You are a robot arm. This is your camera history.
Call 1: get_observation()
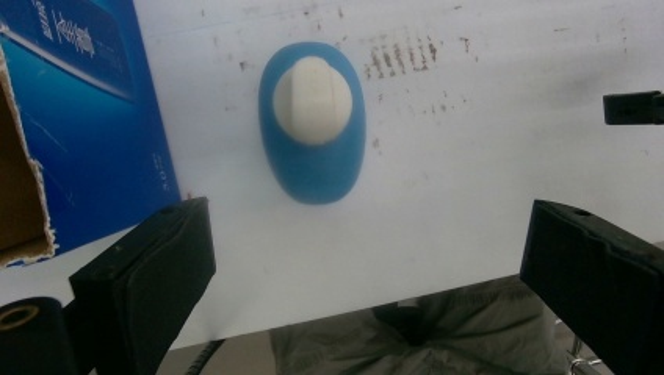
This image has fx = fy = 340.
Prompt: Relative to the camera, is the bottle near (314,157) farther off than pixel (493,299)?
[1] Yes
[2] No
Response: 2

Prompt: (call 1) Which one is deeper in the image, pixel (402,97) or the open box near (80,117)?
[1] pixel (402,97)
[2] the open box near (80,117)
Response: 1

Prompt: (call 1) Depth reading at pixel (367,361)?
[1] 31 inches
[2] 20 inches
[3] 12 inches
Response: 2

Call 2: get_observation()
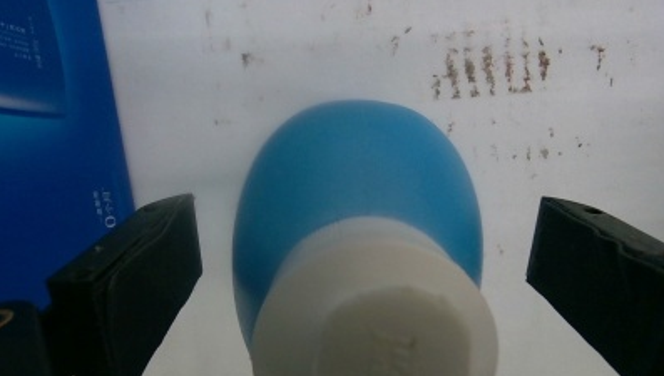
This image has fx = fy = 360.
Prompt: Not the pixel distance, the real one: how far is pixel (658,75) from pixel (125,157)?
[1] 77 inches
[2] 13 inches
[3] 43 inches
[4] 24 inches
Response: 2

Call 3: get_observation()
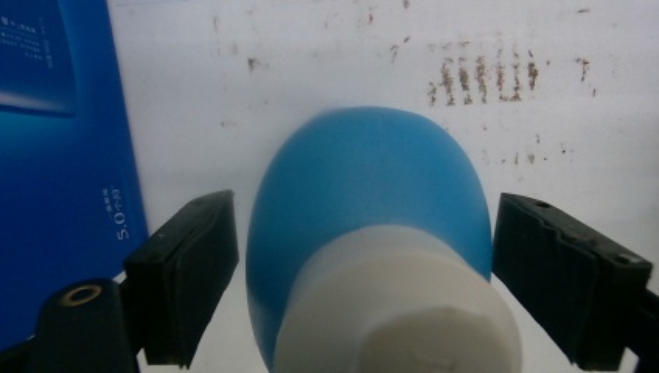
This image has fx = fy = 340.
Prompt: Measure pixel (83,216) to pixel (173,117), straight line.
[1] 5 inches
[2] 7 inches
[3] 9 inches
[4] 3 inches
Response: 4

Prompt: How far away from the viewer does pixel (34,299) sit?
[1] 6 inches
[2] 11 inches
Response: 1

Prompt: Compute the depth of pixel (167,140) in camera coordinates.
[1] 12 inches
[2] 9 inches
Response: 2

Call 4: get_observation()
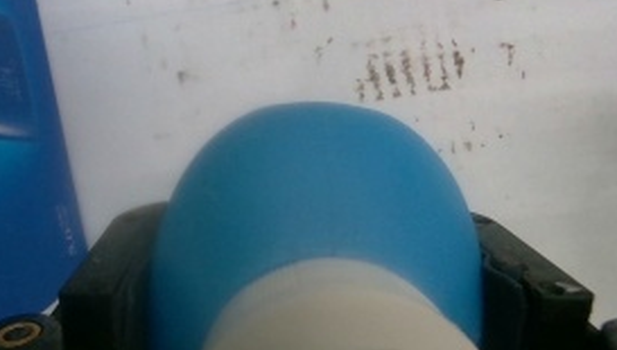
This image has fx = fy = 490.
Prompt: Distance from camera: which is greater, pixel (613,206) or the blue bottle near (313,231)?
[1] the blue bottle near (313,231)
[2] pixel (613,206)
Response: 2

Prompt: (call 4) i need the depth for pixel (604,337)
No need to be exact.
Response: 3 inches

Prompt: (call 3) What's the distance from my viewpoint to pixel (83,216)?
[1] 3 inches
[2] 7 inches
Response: 2

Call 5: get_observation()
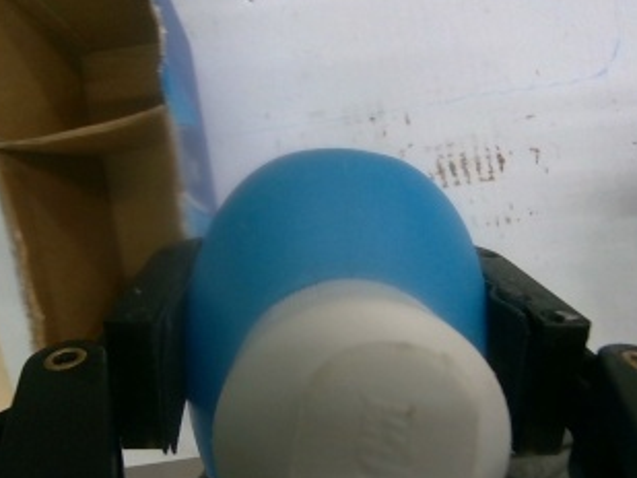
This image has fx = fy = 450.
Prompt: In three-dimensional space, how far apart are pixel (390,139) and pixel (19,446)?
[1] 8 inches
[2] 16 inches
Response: 2

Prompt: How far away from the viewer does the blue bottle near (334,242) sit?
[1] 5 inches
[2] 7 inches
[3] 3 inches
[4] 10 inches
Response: 3

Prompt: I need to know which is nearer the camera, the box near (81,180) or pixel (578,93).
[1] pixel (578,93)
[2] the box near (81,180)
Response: 2

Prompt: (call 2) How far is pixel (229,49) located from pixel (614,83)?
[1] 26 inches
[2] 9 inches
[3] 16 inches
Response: 2

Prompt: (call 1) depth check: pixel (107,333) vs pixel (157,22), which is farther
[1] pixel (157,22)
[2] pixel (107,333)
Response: 1

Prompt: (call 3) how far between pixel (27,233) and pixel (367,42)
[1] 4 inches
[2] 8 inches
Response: 2

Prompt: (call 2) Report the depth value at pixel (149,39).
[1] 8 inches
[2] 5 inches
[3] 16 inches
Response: 1

